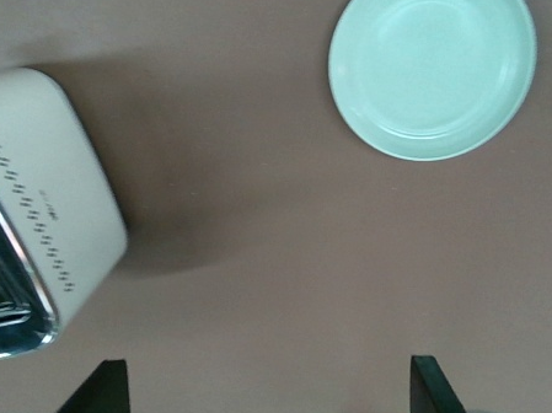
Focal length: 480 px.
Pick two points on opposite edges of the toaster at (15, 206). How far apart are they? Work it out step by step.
Actual span: about 27.8 cm
Edge pixels: (15, 70), (15, 354)
Span in the image = 354 - 70 = 284 px
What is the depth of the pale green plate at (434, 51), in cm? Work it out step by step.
Actual span: about 20.0 cm
Edge pixels: (330, 58), (535, 58)
Span in the image = 535 - 330 = 205 px
Depth = focal length * actual span / span in the image = 480 * 20.0 / 205 = 46.8 cm
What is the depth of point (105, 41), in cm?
50.4
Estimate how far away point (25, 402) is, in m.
0.736
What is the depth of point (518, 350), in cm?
62.7
